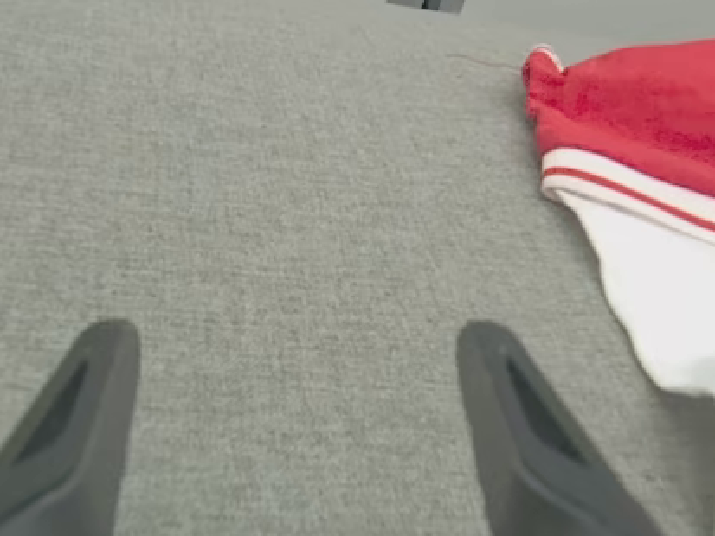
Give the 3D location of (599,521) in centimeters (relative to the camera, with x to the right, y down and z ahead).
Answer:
(2.1, 2.2, 7.5)

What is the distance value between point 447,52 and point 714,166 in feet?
0.339

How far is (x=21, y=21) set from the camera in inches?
10.51

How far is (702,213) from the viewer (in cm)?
24.4

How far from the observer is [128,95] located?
0.799ft

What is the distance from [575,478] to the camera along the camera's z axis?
8.0 centimetres

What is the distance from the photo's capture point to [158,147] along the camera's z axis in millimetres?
223

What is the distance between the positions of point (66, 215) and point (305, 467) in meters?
0.085

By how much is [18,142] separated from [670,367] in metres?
0.167

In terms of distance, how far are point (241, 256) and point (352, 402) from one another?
0.047 metres

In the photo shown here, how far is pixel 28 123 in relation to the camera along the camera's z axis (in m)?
0.220

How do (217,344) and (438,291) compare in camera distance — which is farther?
(438,291)

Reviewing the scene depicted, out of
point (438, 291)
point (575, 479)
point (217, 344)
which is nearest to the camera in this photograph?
point (575, 479)

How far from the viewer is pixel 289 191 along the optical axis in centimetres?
22.0

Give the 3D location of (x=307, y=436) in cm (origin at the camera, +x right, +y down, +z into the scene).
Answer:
(-0.9, 3.2, 16.0)

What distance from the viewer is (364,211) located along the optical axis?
0.219 meters

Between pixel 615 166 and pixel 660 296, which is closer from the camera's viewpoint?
pixel 660 296

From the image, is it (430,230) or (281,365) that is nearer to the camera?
(281,365)

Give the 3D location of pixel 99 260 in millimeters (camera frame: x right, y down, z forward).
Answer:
(-57, -2, 184)

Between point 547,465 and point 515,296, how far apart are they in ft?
0.416

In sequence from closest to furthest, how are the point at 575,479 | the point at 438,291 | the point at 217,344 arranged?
the point at 575,479
the point at 217,344
the point at 438,291

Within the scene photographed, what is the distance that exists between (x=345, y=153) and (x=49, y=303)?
0.329 feet

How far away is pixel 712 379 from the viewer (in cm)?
19.0
